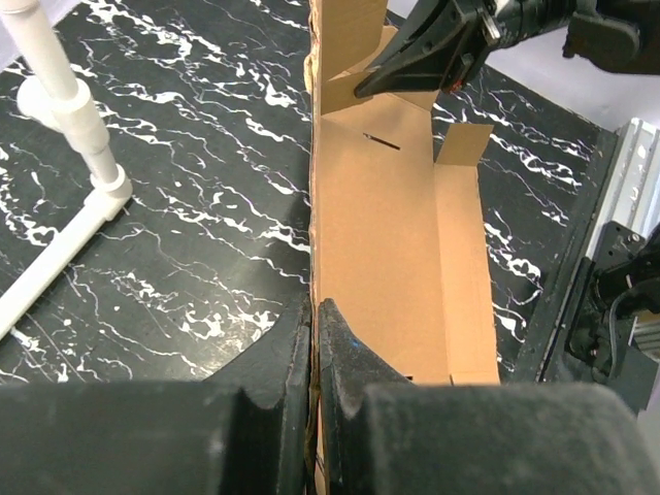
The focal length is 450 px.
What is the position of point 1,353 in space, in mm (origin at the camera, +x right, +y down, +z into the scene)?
(-322, 104, 424)

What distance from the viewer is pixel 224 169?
1.751ft

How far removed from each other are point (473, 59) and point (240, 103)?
0.305 meters

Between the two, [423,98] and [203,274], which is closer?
[203,274]

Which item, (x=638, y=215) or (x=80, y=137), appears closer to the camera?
(x=80, y=137)

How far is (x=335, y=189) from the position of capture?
46.1cm

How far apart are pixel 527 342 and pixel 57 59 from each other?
54.1cm

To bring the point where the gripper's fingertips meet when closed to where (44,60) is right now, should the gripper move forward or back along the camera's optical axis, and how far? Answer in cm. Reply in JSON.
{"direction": "forward", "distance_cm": 14.6}

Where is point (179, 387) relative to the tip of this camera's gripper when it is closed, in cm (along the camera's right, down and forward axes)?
(-0.6, -0.9, -11.6)

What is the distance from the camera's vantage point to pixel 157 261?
483 millimetres

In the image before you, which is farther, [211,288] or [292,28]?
[292,28]

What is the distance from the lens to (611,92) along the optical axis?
661 mm

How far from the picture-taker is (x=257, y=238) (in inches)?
20.16

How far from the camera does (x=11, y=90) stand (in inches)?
20.40

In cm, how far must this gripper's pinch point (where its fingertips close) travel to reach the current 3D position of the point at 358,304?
29.7

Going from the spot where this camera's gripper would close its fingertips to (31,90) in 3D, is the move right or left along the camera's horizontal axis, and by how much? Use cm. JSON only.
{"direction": "left", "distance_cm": 22.8}

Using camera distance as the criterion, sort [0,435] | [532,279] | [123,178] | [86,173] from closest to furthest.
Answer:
[0,435] < [123,178] < [86,173] < [532,279]

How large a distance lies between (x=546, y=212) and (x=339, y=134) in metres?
0.312

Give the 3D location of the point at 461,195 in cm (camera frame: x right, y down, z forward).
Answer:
(15.7, -6.2, 53.7)

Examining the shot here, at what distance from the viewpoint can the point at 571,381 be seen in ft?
1.725

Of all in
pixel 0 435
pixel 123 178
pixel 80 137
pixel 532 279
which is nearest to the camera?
pixel 0 435

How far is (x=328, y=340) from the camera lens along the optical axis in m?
0.100

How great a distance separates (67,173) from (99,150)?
0.453 feet

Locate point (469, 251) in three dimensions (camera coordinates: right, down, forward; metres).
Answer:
(0.161, 0.004, 0.517)

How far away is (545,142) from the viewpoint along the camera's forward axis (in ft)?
2.092

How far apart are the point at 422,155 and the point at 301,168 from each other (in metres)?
0.146

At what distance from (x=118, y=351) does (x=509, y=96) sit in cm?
61.5
